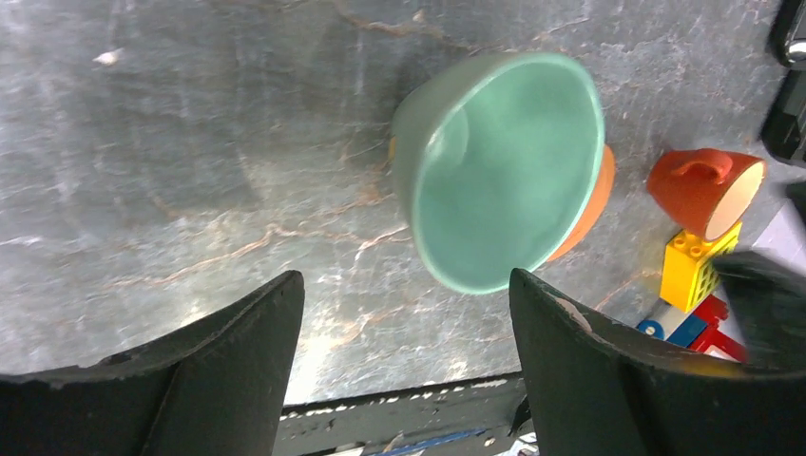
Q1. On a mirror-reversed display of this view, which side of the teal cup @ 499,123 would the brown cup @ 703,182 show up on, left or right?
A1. Left

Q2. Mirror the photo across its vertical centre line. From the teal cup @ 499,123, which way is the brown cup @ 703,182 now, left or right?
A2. Left

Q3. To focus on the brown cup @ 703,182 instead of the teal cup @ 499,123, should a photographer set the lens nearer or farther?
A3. Farther

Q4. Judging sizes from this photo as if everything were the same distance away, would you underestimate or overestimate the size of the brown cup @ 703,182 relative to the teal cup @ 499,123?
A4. Underestimate

